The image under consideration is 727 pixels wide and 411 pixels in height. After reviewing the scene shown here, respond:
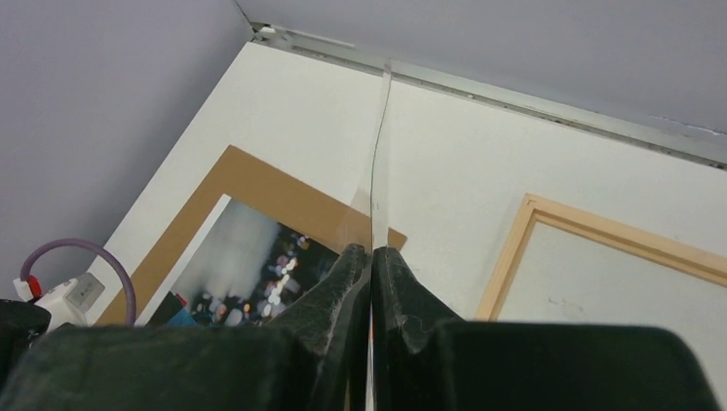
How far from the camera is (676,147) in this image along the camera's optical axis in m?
0.462

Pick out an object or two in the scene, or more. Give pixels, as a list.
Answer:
- thin clear sheet (378, 163)

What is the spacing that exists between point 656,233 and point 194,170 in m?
0.595

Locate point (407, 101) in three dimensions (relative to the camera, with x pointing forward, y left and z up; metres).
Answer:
(0.578, -0.061, 0.142)

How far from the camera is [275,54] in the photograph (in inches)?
26.87

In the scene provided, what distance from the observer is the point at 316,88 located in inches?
24.88

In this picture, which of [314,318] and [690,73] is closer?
[314,318]

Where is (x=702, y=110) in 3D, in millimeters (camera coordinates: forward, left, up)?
(427, -357, 100)

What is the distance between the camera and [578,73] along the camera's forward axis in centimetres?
46.7

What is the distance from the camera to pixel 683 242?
418 mm

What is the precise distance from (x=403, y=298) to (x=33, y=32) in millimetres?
592

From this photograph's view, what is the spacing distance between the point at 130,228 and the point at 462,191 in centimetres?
47.0

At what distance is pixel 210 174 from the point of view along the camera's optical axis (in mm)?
613

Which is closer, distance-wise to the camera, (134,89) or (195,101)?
(134,89)

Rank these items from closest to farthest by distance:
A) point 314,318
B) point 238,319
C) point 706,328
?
point 314,318
point 706,328
point 238,319

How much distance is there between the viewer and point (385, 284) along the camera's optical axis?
4.09 inches

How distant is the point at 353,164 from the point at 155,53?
33.9cm

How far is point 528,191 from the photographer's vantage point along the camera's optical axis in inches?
19.06
